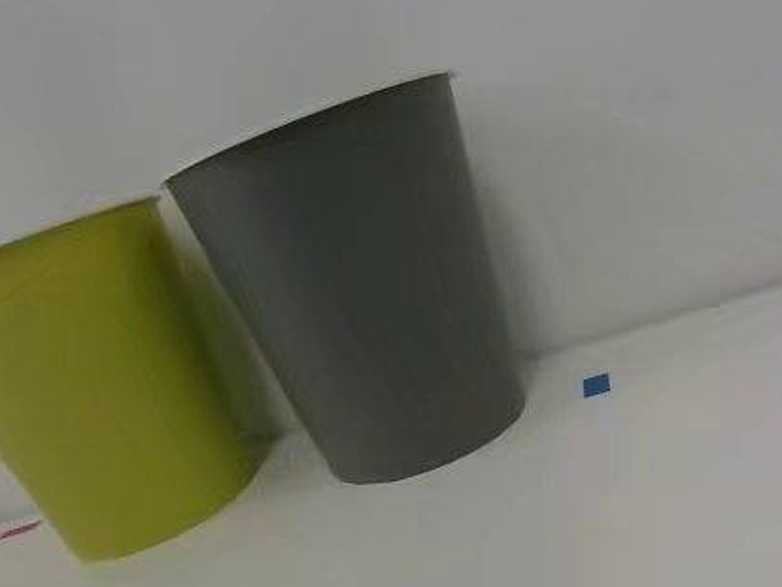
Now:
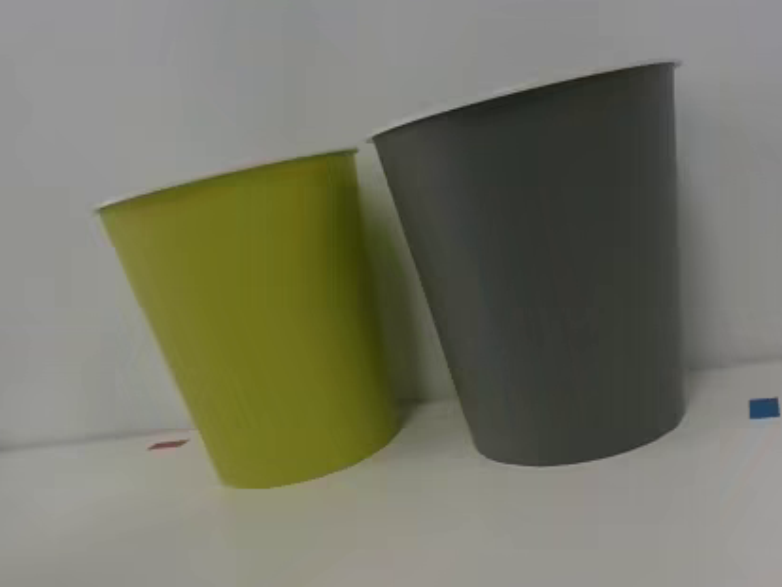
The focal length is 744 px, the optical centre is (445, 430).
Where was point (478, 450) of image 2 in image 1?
[335, 476]
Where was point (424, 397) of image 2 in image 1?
[278, 432]
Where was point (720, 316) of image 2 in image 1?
[545, 304]
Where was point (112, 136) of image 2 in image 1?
out of view
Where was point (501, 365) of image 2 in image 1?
[338, 389]
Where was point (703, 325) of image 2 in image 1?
[531, 315]
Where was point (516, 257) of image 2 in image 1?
[330, 282]
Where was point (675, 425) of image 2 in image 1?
[518, 415]
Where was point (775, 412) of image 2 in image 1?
[607, 388]
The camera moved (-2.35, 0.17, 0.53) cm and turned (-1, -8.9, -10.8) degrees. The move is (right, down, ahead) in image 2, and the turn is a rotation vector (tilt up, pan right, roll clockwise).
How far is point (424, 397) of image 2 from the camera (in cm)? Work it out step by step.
In image 1: (278, 432)
Lens distortion: small
Without the rotation = (278, 432) rotated by (1, 8.9, 10.8) degrees = (399, 399)
Shift in x = 399 - 424 = -25 px
Pixels from centre = 399 - 445 = -46 px
Depth = (focal length * move right - pixels from centre * move ahead) / shift = (744 * (-2.35) - (-46) * 0.53) / (-25) = (-1748.4 - (-24.38)) / (-25) = -1724.02 / (-25) = 69.0 cm
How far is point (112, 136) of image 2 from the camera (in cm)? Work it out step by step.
In image 1: out of view, so can't triangulate
Estimated depth ~ 68.0 cm
